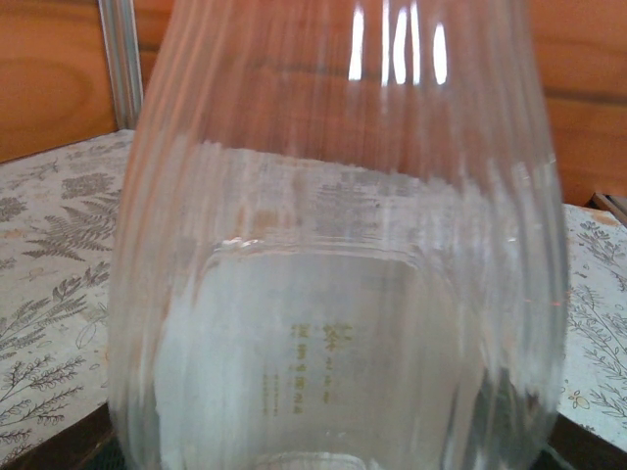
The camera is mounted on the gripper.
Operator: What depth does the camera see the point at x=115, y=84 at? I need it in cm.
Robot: roughly 62.1 centimetres
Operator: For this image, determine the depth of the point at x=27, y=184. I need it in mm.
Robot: roughly 398 millimetres
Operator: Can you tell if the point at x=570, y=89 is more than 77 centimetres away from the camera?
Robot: no
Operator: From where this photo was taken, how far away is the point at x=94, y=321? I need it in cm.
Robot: roughly 23.1 centimetres
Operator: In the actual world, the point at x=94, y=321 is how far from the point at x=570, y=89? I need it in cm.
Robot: roughly 56.6 centimetres
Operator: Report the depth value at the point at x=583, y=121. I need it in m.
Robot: roughly 0.485 metres
